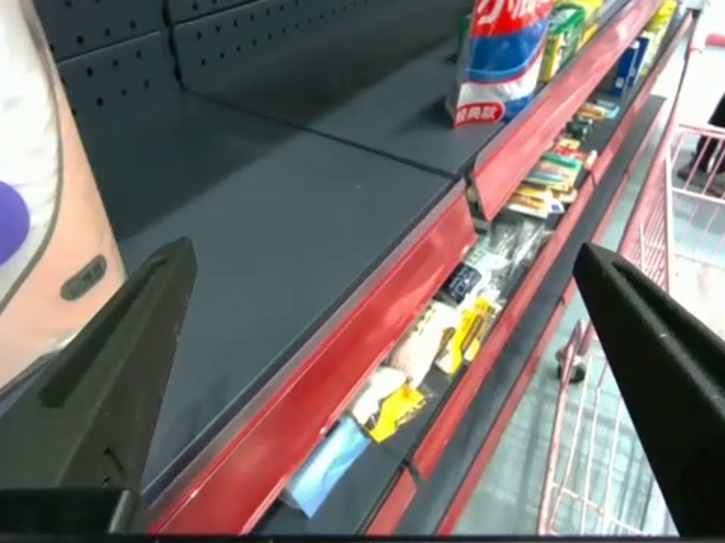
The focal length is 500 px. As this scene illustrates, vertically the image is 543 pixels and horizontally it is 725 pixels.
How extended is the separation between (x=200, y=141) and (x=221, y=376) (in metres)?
0.24

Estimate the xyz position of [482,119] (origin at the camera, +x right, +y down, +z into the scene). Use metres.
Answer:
(0.099, -0.125, 0.411)

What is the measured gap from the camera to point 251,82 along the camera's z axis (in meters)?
0.48

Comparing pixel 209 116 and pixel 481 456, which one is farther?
pixel 481 456

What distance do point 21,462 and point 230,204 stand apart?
0.894ft

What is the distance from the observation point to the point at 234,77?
1.627ft

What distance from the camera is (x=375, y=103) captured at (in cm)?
44.2

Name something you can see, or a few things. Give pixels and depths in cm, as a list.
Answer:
- grey shelf board [277,211]: 32.1 cm

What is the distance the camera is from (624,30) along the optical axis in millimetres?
683

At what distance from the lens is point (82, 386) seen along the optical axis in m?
0.08

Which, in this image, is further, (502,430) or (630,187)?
(630,187)

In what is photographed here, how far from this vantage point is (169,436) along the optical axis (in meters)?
0.20

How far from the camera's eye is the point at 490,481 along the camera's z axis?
3.533 feet

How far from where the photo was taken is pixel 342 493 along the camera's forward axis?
1.912 feet

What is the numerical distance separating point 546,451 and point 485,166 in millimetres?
984

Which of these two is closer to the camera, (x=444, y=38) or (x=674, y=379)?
(x=674, y=379)

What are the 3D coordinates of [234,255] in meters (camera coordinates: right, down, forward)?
(-0.074, -0.009, 0.288)

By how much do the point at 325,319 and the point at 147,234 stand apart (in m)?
0.14
